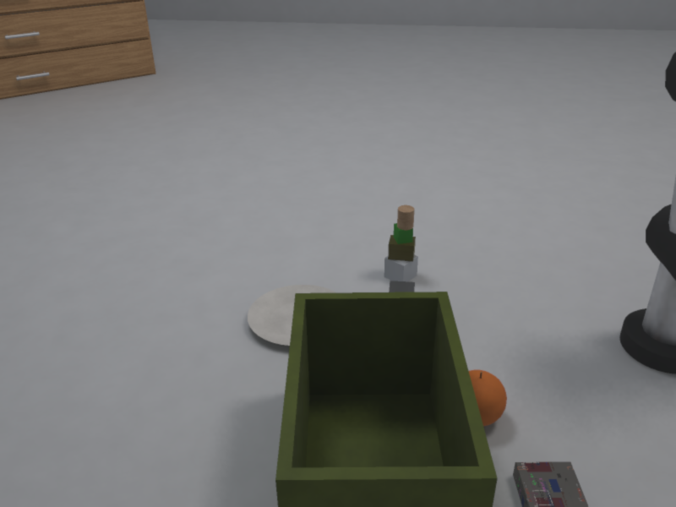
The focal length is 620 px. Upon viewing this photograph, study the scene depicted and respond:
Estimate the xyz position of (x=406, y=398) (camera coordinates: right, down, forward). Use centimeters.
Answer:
(9.7, 20.6, 88.6)

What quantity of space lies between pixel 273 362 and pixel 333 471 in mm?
404

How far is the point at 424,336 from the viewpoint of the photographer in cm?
84.1

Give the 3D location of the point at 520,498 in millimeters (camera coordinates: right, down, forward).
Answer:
(216, 290, 737)

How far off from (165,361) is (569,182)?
1057 mm

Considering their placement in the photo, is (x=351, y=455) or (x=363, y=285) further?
(x=363, y=285)

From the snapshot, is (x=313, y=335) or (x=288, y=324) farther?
(x=288, y=324)

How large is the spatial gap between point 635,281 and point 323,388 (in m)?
0.636

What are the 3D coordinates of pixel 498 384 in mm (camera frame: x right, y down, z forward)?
(212, 173, 822)

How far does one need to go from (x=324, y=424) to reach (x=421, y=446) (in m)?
0.132

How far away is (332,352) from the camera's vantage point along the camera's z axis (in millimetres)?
855

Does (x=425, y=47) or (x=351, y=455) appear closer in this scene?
(x=351, y=455)

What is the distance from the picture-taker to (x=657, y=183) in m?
1.511

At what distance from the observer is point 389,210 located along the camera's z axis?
140.4 centimetres

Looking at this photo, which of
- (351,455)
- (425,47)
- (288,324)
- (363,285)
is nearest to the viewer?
(351,455)

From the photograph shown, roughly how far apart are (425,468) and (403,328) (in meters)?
0.279

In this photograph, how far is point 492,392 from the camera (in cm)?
80.9

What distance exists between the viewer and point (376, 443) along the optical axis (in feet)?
2.677

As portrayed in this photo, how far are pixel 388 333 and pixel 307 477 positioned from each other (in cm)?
30.5

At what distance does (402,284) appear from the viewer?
42.44 inches

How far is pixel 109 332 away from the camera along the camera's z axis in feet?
3.384

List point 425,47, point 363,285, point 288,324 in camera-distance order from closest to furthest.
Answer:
point 288,324 → point 363,285 → point 425,47

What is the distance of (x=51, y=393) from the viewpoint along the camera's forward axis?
2.981 feet
